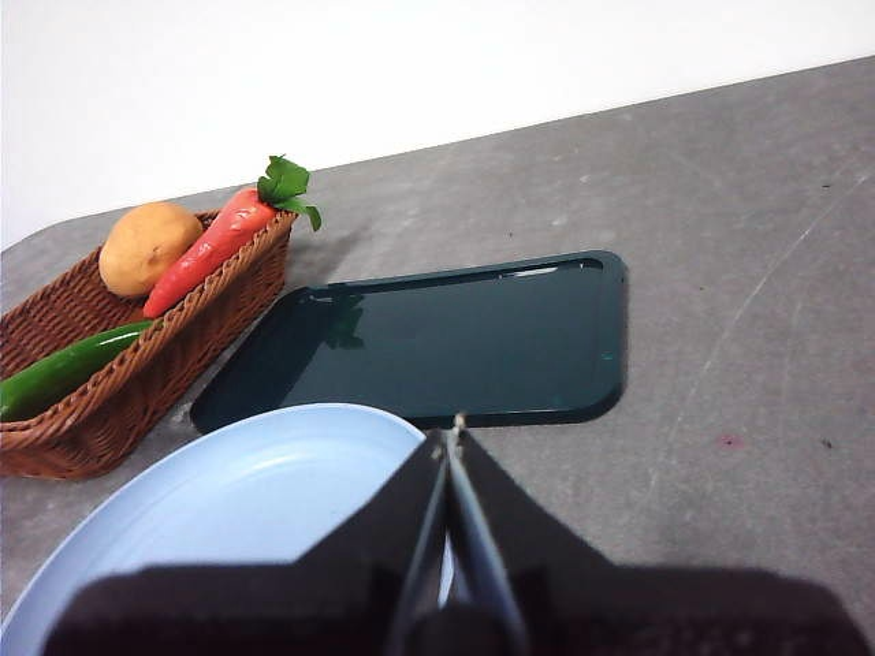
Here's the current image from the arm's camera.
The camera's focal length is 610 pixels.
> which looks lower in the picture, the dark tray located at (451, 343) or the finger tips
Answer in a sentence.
The finger tips are lower in the picture.
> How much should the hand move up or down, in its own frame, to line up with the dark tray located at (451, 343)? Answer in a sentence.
For the arm to point straight at the dark tray located at (451, 343), its up/down shift in gripper coordinates is 76 millimetres down.
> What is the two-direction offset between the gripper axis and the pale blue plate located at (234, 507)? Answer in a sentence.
The offset is 107 millimetres left and 123 millimetres down.
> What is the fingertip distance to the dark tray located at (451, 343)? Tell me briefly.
Approximately 258 millimetres.
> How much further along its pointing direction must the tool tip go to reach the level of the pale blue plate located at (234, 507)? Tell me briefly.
149 millimetres.
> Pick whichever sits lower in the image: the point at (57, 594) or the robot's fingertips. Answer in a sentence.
In the image, the point at (57, 594) appears lower than the robot's fingertips.
